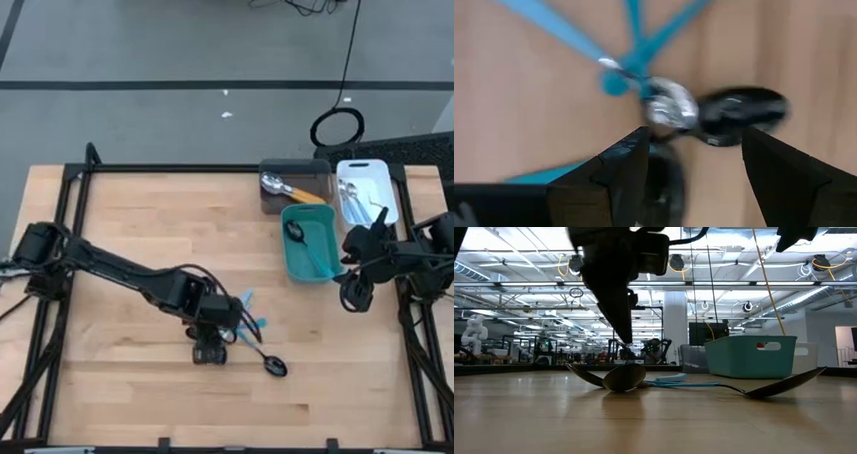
> Quick one: depth of the dark spoon bowl at (740, 113), in millimeters? Say it as you would aloud.
One hundred fifty millimetres.
> Is the dark spoon bowl at (740, 113) leftwards compared to the claw?
No.
